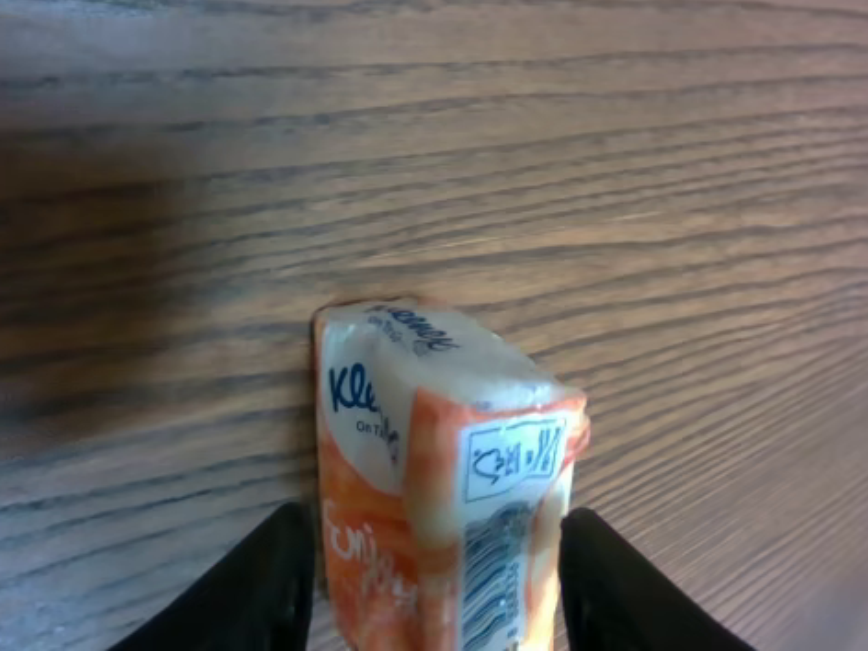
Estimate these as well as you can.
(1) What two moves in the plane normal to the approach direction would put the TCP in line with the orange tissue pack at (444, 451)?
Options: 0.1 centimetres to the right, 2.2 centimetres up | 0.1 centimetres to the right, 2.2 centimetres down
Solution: 0.1 centimetres to the right, 2.2 centimetres up
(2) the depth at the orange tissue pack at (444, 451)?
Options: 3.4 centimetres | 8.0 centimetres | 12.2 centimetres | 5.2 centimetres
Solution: 8.0 centimetres
